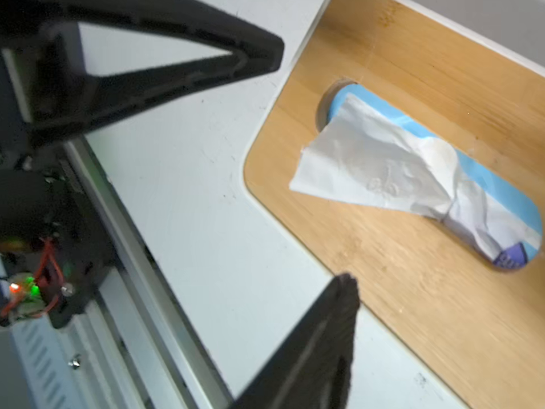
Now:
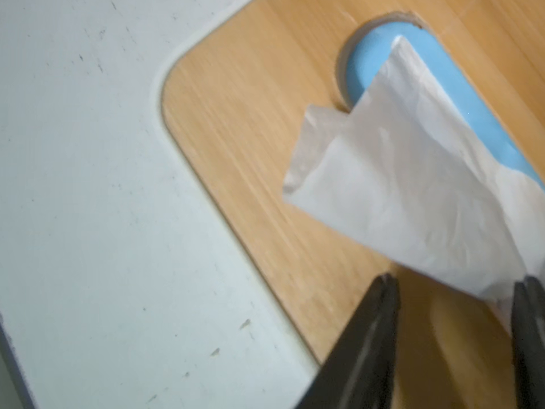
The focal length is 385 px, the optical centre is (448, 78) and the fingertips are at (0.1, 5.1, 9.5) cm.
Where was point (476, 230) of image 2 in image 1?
[403, 176]
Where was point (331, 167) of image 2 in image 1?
[305, 164]
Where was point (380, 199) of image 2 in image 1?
[335, 172]
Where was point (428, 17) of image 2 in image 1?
[352, 75]
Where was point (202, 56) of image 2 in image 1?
[256, 148]
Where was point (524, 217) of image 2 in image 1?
[436, 161]
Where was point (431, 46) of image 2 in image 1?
[361, 91]
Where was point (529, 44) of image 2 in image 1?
[406, 64]
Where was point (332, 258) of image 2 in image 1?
[339, 225]
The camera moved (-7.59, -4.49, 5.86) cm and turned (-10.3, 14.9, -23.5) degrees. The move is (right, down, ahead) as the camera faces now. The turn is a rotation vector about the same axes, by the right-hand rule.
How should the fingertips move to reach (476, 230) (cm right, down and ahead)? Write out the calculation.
In image 1: (403, 176)
Lens distortion: small
Without the rotation = (403, 176) rotated by (10.3, -14.9, 23.5) degrees = (277, 63)
Disparity in x = 277 - 476 = -199 px
Pixels from centre = 277 - 448 = -171 px
Depth = (focal length * move right - pixels from centre * move ahead) / disparity = (385 * (-7.59) - (-171) * 5.86) / (-199) = (-2922.15 - (-1002.06)) / (-199) = -1920.09 / (-199) = 9.6 cm
Right of the camera ~ 0.7 cm
Down from the camera ~ 3.6 cm
Offset = (right, down, depth) - fingertips = (0.7, 3.6, 9.6) - (0.1, 5.1, 9.5) = (0.6, -1.5, 0.1) cm
Between the fingers? maybe
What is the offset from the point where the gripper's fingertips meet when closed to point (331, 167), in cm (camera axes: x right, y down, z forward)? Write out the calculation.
In image 1: (305, 164)
Lens distortion: small
Without the rotation = (305, 164) rotated by (10.3, -14.9, 23.5) degrees = (168, 8)
Disparity in x = 168 - 331 = -163 px
Pixels from centre = 168 - 448 = -280 px
Depth = (focal length * move right - pixels from centre * move ahead) / disparity = (385 * (-7.59) - (-280) * 5.86) / (-163) = (-2922.15 - (-1640.8)) / (-163) = -1281.35 / (-163) = 7.9 cm
Right of the camera = (x - centre x) * depth / focal length = (331 - 448) * 7.9 / 385 = -2.4 cm
Down from the camera = (y - centre y) * depth / focal length = (167 - 78) * 7.9 / 385 = 1.8 cm
Offset = (right, down, depth) - fingertips = (-2.4, 1.8, 7.9) - (0.1, 5.1, 9.5) = (-2.5, -3.3, -1.6) cm
Between the fingers? no
